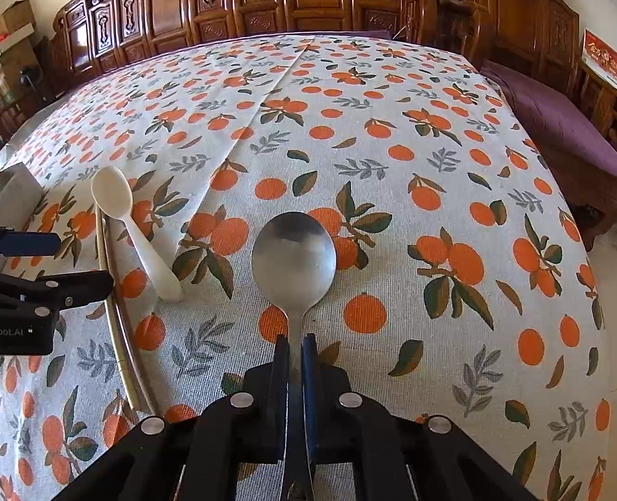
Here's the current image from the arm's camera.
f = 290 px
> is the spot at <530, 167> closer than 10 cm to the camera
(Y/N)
N
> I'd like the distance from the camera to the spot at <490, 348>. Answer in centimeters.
11.9
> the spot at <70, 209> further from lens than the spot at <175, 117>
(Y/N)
N
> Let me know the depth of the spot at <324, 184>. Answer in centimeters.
18.8
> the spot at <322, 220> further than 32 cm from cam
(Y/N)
N
